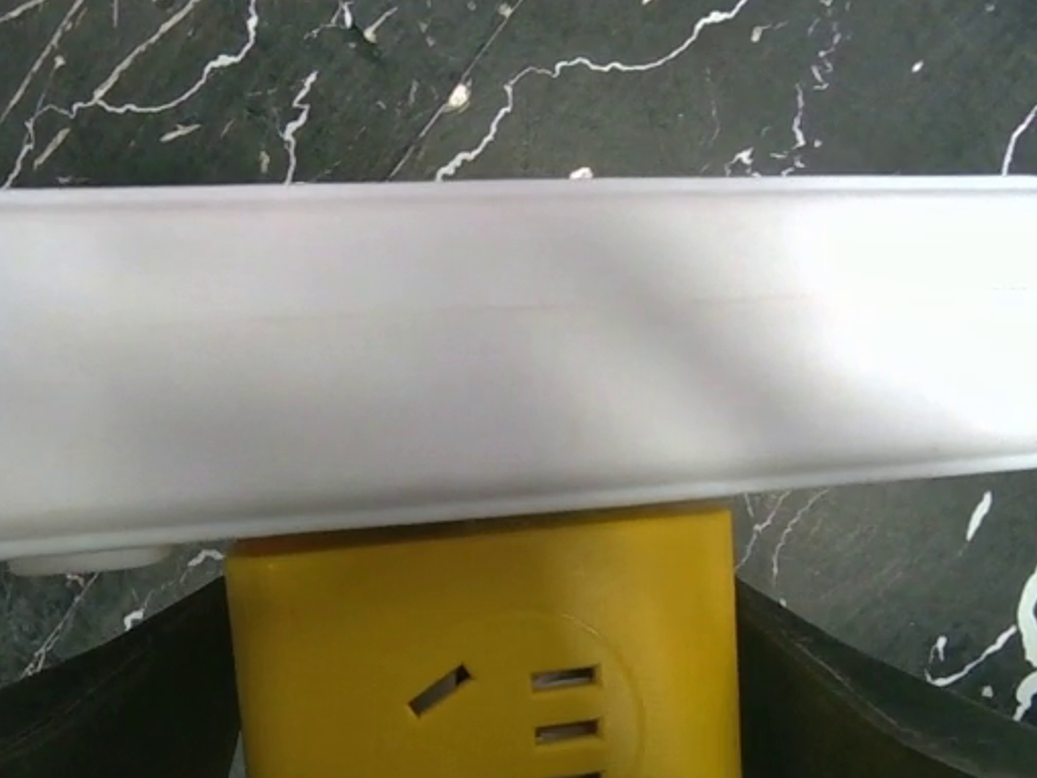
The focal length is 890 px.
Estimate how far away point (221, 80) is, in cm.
16.1
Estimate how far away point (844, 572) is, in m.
0.18
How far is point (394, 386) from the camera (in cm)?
8.6
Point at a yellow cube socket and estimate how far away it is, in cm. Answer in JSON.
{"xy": [486, 664], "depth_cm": 9.5}
